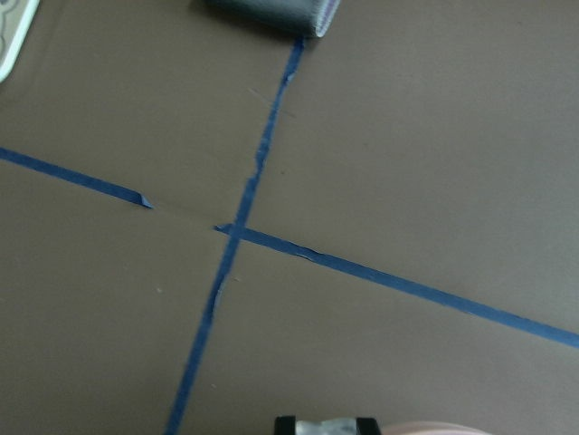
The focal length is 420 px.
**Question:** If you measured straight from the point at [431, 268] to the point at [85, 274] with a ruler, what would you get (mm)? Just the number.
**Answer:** 282

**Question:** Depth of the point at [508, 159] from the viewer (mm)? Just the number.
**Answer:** 341

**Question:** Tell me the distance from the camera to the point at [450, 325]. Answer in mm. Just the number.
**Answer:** 327

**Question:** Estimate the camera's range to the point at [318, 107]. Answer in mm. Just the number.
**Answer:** 355

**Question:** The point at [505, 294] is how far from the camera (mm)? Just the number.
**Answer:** 328

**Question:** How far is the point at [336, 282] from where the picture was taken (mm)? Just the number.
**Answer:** 335

